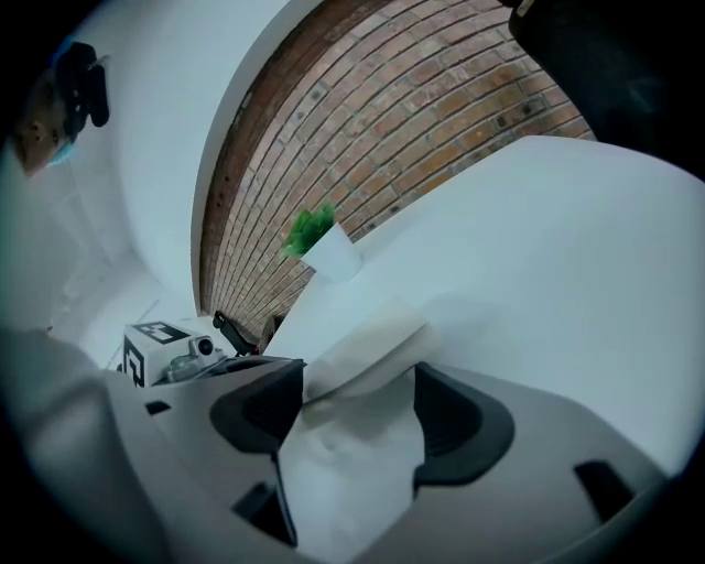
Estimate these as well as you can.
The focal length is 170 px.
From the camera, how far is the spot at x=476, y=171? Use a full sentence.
In camera coordinates, the spot at x=476, y=171 has a depth of 270 millimeters.
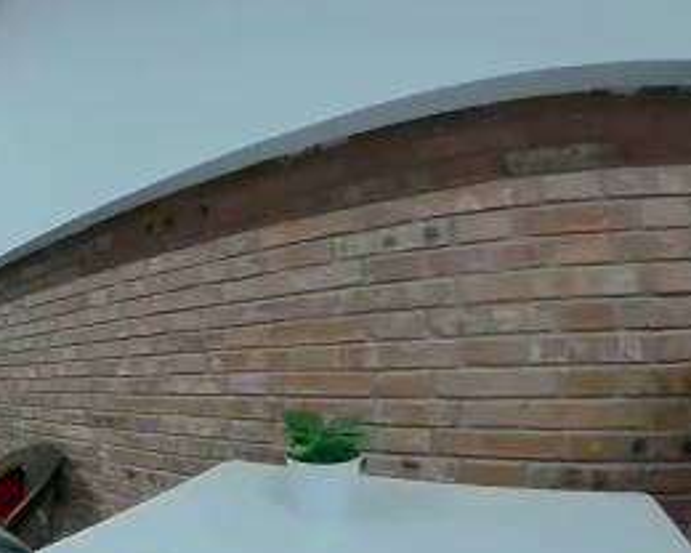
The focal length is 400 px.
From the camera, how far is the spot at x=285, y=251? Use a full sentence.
In camera coordinates, the spot at x=285, y=251 has a depth of 985 millimeters.
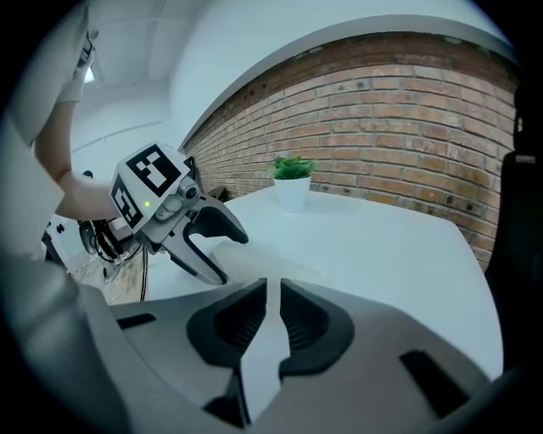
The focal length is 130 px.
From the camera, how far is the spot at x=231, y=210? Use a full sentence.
In camera coordinates, the spot at x=231, y=210 has a depth of 446 millimeters.
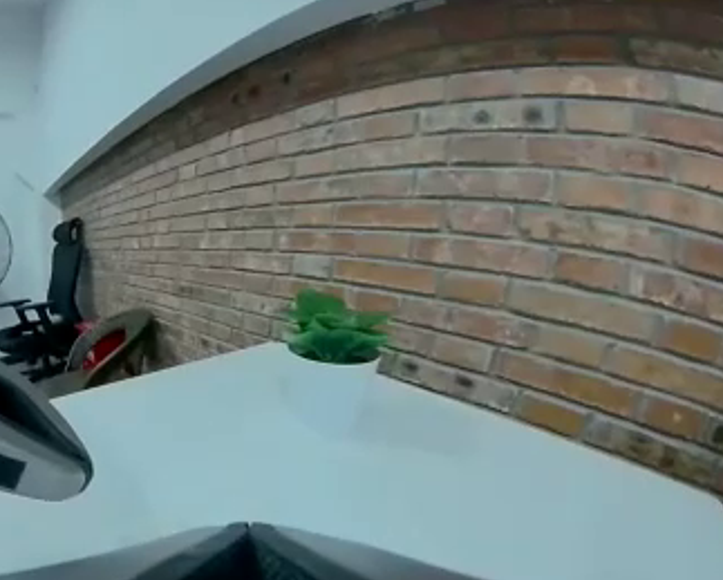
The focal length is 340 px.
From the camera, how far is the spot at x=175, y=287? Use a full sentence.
In camera coordinates, the spot at x=175, y=287 has a depth of 1163 millimeters.
